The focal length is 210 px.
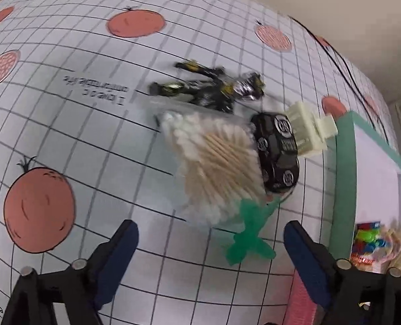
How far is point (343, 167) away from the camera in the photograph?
18.8 centimetres

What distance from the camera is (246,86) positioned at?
157 mm

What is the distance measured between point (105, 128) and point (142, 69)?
68 millimetres

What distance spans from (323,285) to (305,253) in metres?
0.02

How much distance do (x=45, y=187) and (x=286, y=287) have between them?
0.685 feet

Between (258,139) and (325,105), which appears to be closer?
(258,139)

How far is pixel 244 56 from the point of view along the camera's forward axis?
212 millimetres

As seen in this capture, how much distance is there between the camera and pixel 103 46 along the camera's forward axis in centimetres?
16.5

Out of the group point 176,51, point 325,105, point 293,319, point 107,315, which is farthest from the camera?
point 325,105

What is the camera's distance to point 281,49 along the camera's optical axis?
24.5cm

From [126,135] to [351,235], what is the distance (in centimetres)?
21.4

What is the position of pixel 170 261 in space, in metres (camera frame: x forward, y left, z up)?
(0.128, 0.021, -0.068)

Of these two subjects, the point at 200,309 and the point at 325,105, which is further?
the point at 325,105

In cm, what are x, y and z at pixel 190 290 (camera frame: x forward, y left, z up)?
(12.4, 0.8, -9.0)

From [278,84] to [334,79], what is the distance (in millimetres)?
153

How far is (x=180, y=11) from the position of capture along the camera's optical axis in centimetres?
21.3

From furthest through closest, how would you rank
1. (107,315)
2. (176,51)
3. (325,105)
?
(325,105)
(176,51)
(107,315)

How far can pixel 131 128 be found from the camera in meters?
0.15

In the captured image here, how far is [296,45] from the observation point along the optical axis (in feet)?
0.87

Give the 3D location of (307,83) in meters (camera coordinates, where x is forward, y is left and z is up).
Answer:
(0.235, -0.143, 0.108)

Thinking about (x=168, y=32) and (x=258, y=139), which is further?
(x=168, y=32)

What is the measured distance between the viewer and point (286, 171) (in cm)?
15.5

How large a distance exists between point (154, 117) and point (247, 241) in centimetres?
11.6
